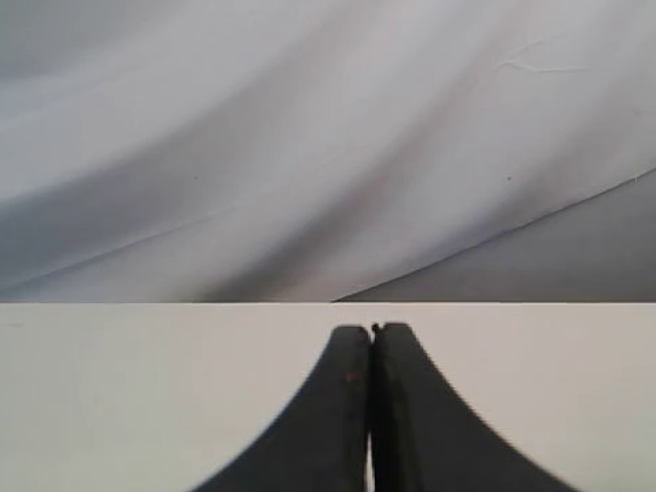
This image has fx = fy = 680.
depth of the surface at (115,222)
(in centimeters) 86.0
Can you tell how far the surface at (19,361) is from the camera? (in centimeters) 63.1
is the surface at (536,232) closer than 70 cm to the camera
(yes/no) no
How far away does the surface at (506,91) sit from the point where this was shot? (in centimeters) 83.6
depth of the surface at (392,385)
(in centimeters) 9.4
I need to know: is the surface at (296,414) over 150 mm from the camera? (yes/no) no
